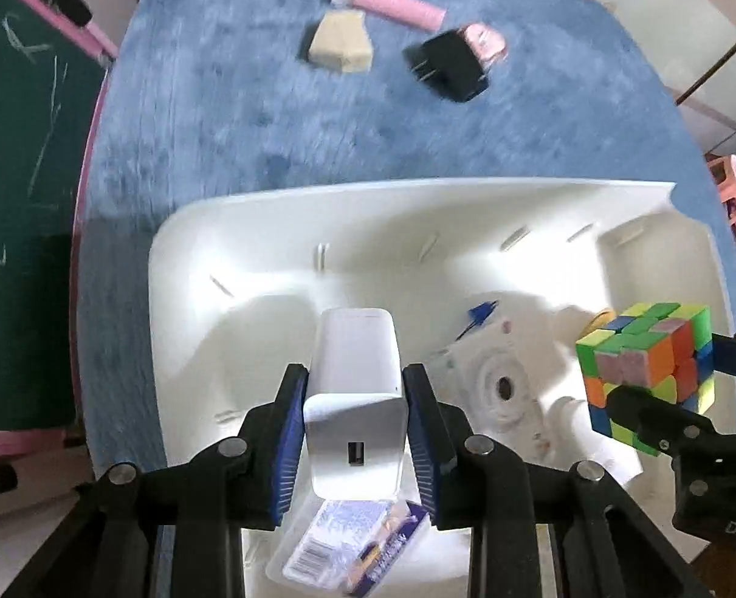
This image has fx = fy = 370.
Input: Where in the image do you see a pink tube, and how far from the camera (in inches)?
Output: x=395, y=5, 9.8 inches
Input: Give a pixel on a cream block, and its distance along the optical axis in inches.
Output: x=340, y=44, 8.8 inches
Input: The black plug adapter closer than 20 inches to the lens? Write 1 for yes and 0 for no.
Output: 1
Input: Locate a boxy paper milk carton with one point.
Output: I don't see a boxy paper milk carton.
